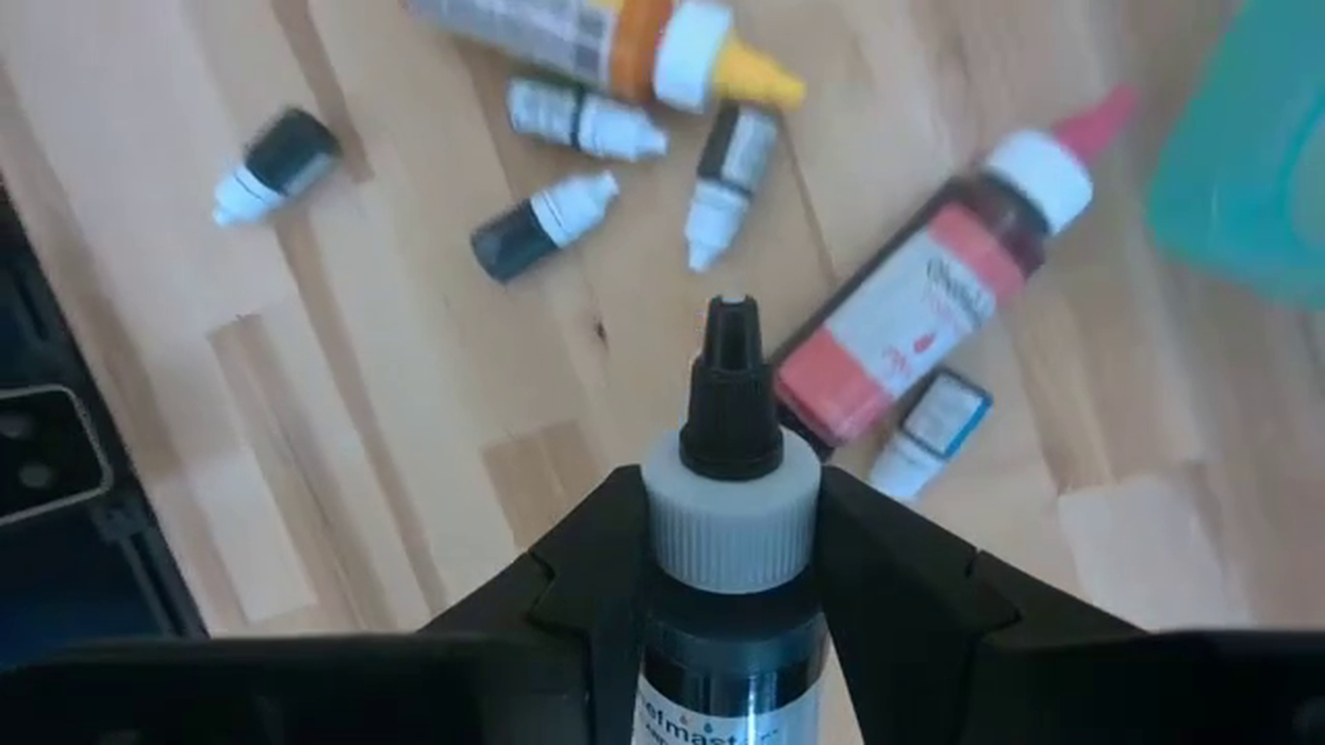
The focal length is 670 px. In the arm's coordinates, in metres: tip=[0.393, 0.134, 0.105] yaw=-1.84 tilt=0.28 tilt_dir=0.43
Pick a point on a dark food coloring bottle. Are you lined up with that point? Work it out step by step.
Dark food coloring bottle: pixel (292, 154)
Spot straight below the gripper: (729, 491)
Error right in the picture ≈ -0.151 m
Error up in the picture ≈ 0.074 m
Picture right, in the arm's axes = (cos(yaw), sin(yaw)) = (cos(-1.84), sin(-1.84)) = (-0.266, -0.964)
Picture up, in the arm's axes = (-sin(yaw), cos(yaw)) = (0.964, -0.266)
Move = error right × picture right + error up × picture up = -0.151 × (-0.266, -0.964) + 0.074 × (0.964, -0.266) = (0.112, 0.126) m
Goal = tip + move = (0.393, 0.134) + (0.112, 0.126) = (0.505, 0.260) m
Distance to move = √(0.112² + 0.126²) = 0.169 m
Lined up (within 0.02 m)? 0.169 ≥ 0.02, so no
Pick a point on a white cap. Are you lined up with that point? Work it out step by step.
White cap: pixel (1027, 162)
Spot straight below the gripper: (729, 491)
Error right in the picture ≈ 0.068 m
Error up in the picture ≈ 0.065 m
Picture right, in the arm's axes = (cos(yaw), sin(yaw)) = (cos(-1.84), sin(-1.84)) = (-0.266, -0.964)
Picture up, in the arm's axes = (-sin(yaw), cos(yaw)) = (0.964, -0.266)
Move = error right × picture right + error up × picture up = 0.068 × (-0.266, -0.964) + 0.065 × (0.964, -0.266) = (0.045, -0.083) m
Goal = tip + move = (0.393, 0.134) + (0.045, -0.083) = (0.438, 0.051) m
Distance to move = √(0.045² + (-0.083)²) = 0.094 m
Lined up (within 0.02 m)? 0.094 ≥ 0.02, so no
